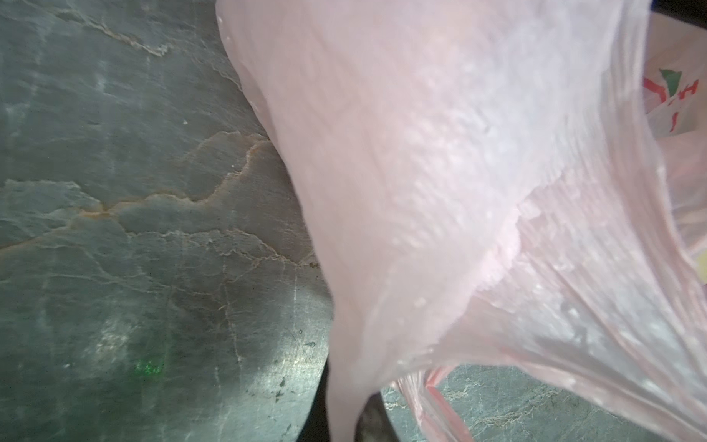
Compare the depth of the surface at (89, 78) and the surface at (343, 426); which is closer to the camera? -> the surface at (343, 426)
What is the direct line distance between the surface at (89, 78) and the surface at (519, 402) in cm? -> 31.6 cm
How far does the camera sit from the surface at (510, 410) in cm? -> 20.5 cm
